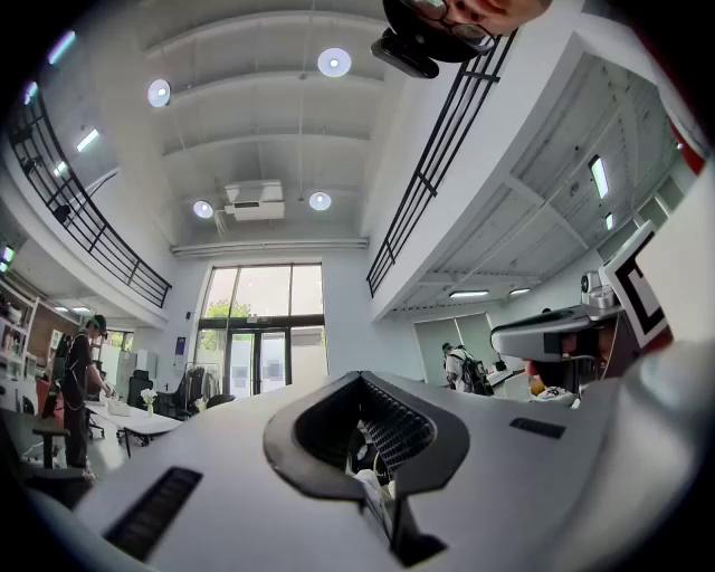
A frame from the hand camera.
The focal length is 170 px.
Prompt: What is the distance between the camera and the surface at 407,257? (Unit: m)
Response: 2.656m.

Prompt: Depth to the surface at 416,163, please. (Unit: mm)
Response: 2274mm.

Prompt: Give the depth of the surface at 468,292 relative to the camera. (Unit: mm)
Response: 3212mm.

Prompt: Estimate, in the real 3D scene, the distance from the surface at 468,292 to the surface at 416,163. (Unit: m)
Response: 2.692m.

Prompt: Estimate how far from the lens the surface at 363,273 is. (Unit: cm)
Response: 508.8cm.

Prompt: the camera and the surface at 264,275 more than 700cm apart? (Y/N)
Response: N.

